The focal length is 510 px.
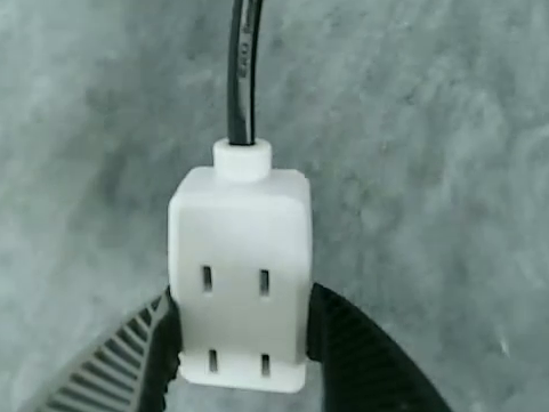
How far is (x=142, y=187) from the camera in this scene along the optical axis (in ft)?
0.498

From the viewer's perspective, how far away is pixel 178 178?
0.149m

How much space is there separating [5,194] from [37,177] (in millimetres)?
13

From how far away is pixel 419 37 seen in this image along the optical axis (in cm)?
13.4

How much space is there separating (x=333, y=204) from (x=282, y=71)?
3.9 cm

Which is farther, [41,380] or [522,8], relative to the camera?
[41,380]

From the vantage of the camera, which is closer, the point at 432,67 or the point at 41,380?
the point at 432,67

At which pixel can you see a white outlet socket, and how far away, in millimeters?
[240,272], 111 millimeters

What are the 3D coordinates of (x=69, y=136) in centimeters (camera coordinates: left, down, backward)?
(6.2, -2.1, -15.3)

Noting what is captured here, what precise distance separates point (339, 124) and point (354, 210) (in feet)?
0.078

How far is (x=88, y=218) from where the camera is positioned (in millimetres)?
156

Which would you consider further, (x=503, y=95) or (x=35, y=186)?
(x=35, y=186)

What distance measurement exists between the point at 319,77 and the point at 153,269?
7.4 centimetres

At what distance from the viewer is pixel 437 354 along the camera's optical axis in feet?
0.475

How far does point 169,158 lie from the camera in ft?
0.489

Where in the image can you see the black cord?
(248, 43)

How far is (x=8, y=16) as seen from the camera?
0.496 ft

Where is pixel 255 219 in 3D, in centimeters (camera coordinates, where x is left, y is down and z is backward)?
(0.4, 0.3, -10.7)

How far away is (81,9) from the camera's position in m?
0.147
